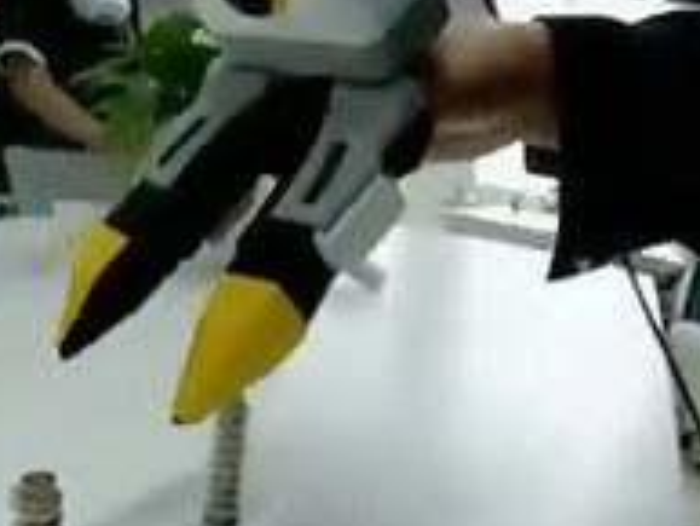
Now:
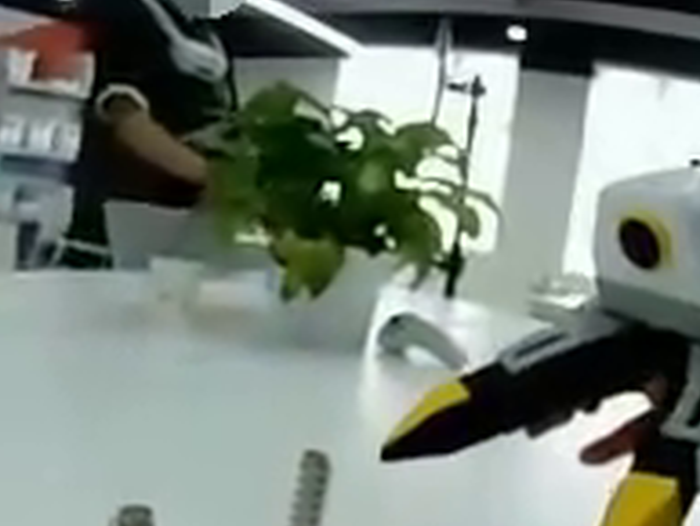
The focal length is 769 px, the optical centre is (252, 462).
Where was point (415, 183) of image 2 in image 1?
hidden
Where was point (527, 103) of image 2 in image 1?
hidden
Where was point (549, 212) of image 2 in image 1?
hidden
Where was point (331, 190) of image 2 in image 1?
hidden
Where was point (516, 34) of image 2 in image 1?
out of view
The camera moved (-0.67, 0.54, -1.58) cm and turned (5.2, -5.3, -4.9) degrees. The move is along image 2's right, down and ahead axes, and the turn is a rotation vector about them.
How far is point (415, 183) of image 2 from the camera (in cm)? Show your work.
Match in image 1: hidden, so can't triangulate
Estimated depth ≈ 85.8 cm
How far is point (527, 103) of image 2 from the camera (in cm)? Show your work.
Match in image 1: hidden, so can't triangulate
Estimated depth ≈ 448.2 cm
